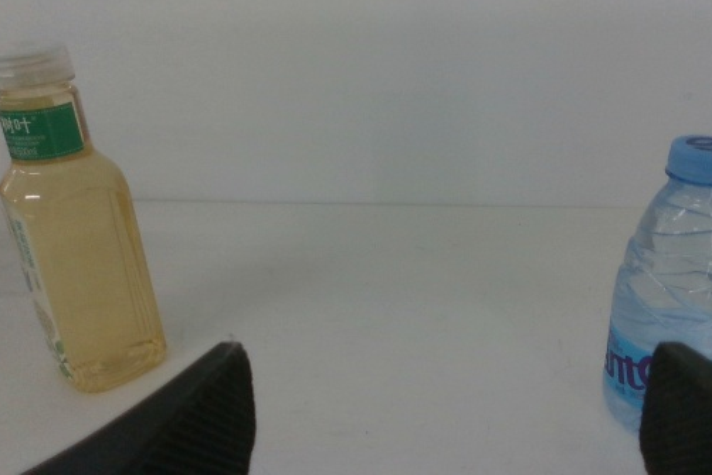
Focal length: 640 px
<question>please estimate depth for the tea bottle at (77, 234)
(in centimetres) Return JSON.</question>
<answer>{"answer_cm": 35.4}</answer>
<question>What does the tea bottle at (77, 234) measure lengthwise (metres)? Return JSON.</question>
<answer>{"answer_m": 0.205}</answer>
